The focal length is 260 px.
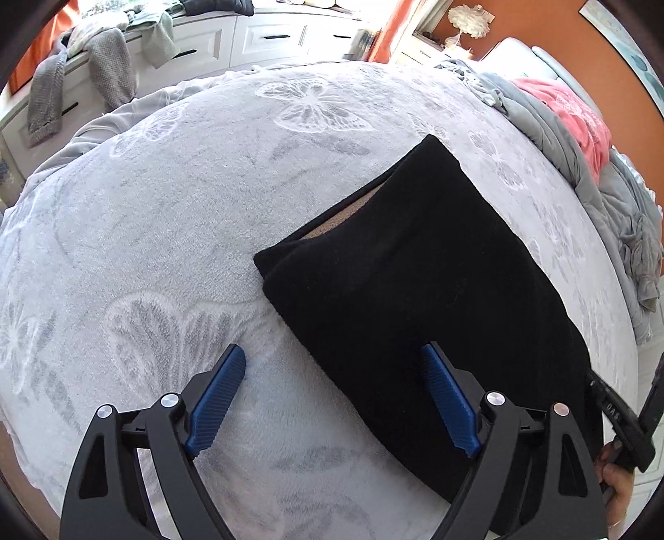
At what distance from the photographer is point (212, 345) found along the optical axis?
108mm

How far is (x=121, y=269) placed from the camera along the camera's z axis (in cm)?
10.3

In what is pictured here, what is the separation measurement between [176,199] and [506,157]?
48.1 cm

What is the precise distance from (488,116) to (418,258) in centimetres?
56.7

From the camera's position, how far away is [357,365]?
0.112 meters

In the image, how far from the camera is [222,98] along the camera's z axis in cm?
17.4

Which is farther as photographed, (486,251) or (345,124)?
(345,124)

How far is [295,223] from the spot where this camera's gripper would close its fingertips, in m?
0.072

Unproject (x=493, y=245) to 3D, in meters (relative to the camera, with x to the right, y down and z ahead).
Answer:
(0.105, -0.022, 0.145)

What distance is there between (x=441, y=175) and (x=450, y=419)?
14.0 cm

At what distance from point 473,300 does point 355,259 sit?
7.6 cm

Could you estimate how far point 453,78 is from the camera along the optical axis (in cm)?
49.4

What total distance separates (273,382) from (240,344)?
0.024 metres

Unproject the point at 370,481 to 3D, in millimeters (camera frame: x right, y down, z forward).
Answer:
(19, 106, 104)

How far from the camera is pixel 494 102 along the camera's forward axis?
0.495m

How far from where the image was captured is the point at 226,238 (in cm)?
12.9

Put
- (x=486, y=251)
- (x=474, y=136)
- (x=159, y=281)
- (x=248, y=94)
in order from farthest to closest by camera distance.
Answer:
(x=474, y=136)
(x=248, y=94)
(x=486, y=251)
(x=159, y=281)

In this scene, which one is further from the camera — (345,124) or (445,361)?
(345,124)

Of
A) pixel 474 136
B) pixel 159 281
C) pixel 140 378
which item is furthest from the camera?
pixel 474 136

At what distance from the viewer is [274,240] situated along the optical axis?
13.8 cm

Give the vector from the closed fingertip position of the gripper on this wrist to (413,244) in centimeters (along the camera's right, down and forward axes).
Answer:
(4.3, -5.3, 0.1)

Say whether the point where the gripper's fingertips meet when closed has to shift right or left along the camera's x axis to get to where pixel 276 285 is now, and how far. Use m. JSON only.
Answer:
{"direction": "left", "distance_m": 0.027}

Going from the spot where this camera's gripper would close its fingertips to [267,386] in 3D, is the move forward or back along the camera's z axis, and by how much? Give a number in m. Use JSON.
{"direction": "back", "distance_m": 0.021}

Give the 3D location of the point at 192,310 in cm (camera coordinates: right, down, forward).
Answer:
(-6.8, 1.5, 11.1)

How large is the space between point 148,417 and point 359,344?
0.090 meters

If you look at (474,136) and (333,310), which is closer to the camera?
(333,310)

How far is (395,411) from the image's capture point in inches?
4.33
